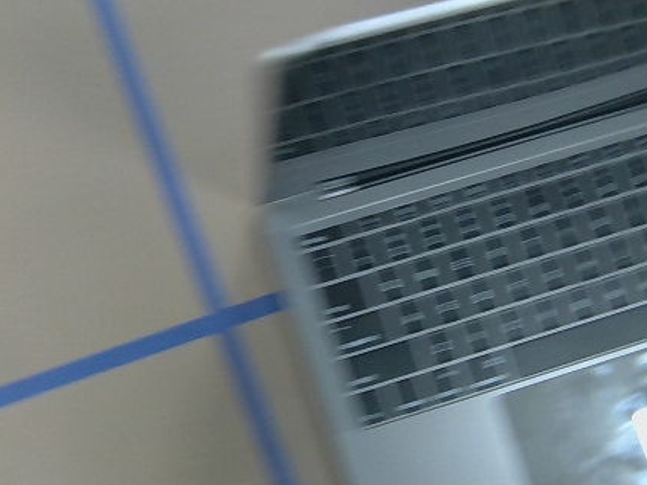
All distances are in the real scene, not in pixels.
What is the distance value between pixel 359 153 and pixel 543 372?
0.472 feet

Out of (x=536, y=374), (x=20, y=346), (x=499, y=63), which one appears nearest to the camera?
(x=499, y=63)

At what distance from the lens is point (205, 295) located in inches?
13.70

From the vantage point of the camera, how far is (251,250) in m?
0.351

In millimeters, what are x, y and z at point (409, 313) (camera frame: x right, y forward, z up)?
(42, 351, -35)

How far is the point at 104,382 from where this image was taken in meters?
0.339

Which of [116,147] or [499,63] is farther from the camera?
[116,147]

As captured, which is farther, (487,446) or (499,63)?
(487,446)

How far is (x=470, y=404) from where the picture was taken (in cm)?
35.3

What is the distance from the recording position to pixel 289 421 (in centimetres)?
34.3

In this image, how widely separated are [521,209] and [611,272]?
5.6cm

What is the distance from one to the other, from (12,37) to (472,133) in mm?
232

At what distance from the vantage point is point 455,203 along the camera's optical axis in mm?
357

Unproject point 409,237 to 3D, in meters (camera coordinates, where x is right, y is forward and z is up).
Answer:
(0.042, 0.353, 0.002)

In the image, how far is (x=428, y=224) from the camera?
355 millimetres

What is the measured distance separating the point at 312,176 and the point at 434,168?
2.47 inches

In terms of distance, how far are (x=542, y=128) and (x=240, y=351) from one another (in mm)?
187

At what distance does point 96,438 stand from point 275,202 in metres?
0.146

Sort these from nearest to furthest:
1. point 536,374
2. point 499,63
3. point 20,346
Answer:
1. point 499,63
2. point 20,346
3. point 536,374

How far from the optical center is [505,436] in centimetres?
35.4

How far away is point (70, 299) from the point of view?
0.340m

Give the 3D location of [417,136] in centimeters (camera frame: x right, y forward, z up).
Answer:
(4.4, 34.2, 5.0)
